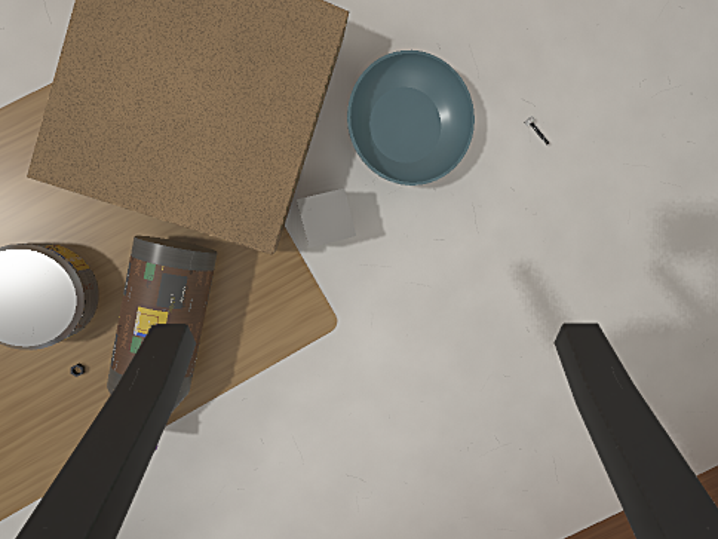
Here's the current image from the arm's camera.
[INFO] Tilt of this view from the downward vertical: 9°
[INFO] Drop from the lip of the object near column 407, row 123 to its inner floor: 0.025 m
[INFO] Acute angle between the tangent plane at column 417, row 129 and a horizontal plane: 0°
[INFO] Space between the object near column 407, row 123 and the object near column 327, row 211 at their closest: 0.029 m
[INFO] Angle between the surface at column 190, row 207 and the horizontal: 0°
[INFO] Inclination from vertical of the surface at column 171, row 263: 79°
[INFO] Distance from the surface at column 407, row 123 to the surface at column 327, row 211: 0.118 m
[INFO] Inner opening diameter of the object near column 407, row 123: 0.108 m
